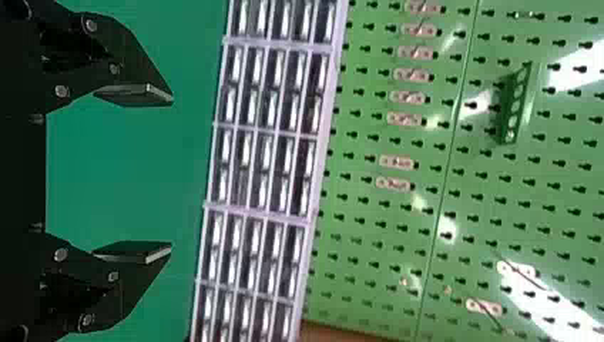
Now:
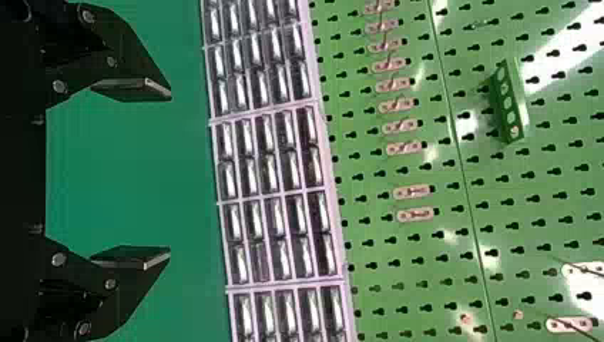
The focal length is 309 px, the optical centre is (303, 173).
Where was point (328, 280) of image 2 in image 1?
[296, 220]
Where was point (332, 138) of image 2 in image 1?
[339, 89]
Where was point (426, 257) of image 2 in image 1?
[389, 223]
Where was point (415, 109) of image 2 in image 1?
[427, 84]
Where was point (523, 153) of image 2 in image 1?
[509, 157]
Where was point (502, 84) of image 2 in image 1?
[518, 86]
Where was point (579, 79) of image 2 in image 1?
[591, 102]
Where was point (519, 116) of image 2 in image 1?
[519, 122]
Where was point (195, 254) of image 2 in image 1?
[183, 166]
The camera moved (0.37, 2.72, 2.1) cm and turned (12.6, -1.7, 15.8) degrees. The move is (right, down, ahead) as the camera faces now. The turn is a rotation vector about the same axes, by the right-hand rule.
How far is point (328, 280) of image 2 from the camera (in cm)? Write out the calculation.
In image 1: (296, 220)
Lens distortion: small
Corrected for the turn = (296, 220) rotated by (-12.6, 1.7, -15.8) degrees = (329, 291)
Disparity in y = 291 - 280 = 11 px
Pixels from centre = 291 - 173 = 118 px
Depth = (focal length × move down - pixels from centre × move ahead) / disparity = (309 × 2.72 - 118 × 2.1) / 11 = (840.48 - 247.8) / 11 = 592.68 / 11 = 53.9 cm
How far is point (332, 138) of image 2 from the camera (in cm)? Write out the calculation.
In image 1: (339, 89)
Lens distortion: small
Corrected for the turn = (339, 89) rotated by (-12.6, 1.7, -15.8) degrees = (332, 150)
Disparity in y = 150 - 138 = 12 px
Pixels from centre = 150 - 173 = -23 px
Depth = (focal length × move down - pixels from centre × move ahead) / disparity = (309 × 2.72 - (-23) × 2.1) / 12 = (840.48 - (-48.3)) / 12 = 888.78 / 12 = 74.1 cm
